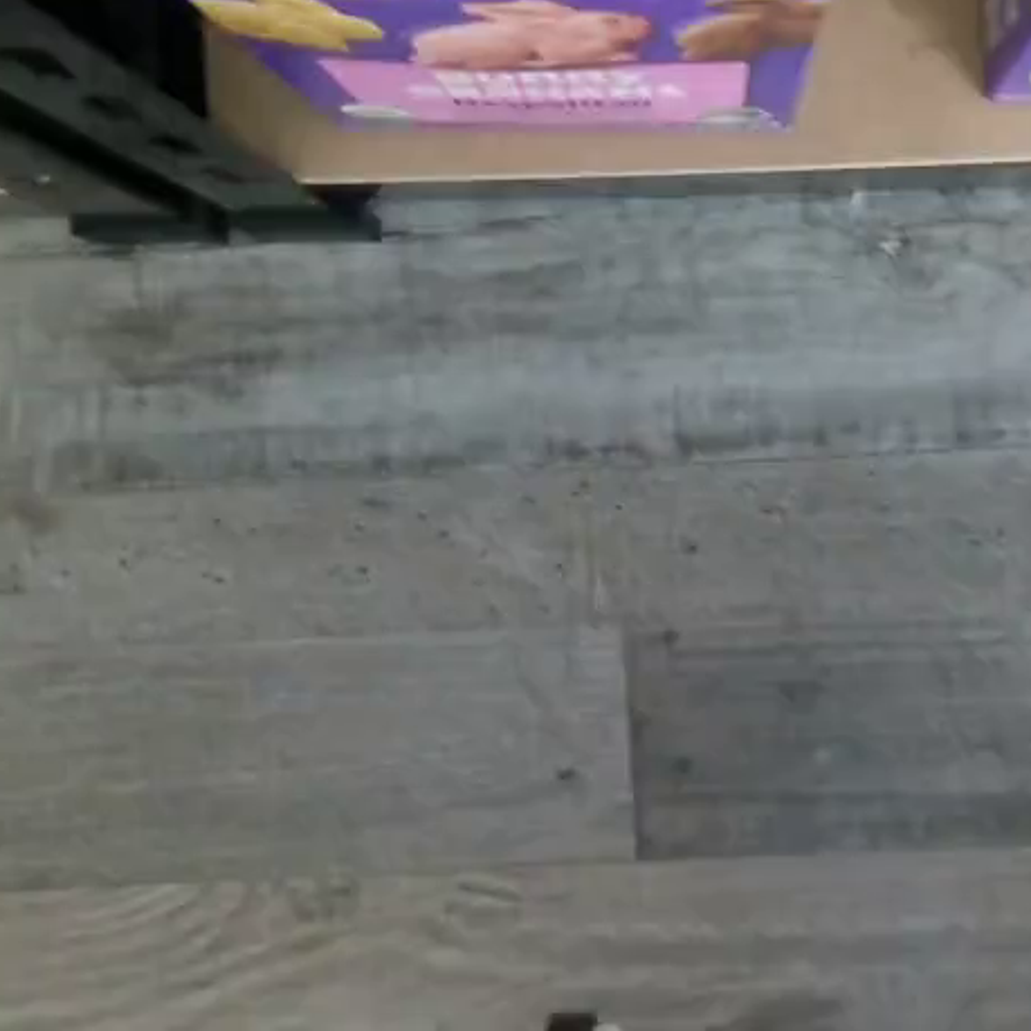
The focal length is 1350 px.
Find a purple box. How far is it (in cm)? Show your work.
Position in the image: (389, 37)
Endpoints: (245, 40), (814, 40)
Span in the image = 814 - 245 = 569 px
Physical span ~ 13.2 cm
Distance from the camera = focal length * physical span / span in the image = 1350 * 13.2 / 569 = 31.3 cm
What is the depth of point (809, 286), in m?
0.485
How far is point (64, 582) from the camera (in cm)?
49.2
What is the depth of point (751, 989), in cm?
48.9
